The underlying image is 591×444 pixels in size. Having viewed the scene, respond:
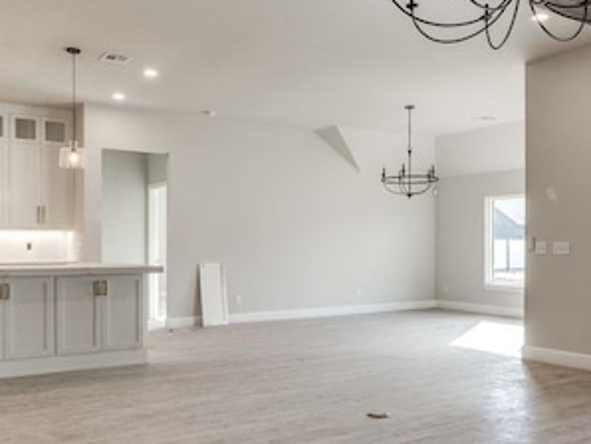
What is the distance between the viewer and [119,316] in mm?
6120

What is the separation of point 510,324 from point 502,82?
3669mm

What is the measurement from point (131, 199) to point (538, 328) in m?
6.64

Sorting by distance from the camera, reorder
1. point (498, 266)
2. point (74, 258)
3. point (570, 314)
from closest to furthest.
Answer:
point (570, 314)
point (74, 258)
point (498, 266)

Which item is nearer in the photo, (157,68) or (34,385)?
(34,385)

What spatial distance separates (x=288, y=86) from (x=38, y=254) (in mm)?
4208

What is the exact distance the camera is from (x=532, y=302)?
6179 mm

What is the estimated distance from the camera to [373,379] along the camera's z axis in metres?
5.29

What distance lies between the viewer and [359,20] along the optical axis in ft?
17.4

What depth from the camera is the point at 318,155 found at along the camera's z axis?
1016 centimetres

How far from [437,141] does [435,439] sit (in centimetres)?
803

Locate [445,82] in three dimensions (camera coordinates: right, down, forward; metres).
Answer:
(1.77, -1.62, 7.26)

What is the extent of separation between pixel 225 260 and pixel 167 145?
1.85m

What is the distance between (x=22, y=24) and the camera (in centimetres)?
549

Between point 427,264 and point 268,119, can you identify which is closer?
point 268,119

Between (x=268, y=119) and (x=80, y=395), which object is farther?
(x=268, y=119)

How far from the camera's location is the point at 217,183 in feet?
30.2

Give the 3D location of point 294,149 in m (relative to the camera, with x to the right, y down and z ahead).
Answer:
(0.00, -1.13, 9.91)

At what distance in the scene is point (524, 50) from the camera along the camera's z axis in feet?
19.6

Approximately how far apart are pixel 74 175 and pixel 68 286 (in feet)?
10.1

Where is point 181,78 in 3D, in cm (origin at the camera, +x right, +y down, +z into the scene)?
(-127, -160, 713)

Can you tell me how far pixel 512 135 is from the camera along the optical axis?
9.63m

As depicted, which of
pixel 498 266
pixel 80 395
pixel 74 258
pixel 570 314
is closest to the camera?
pixel 80 395
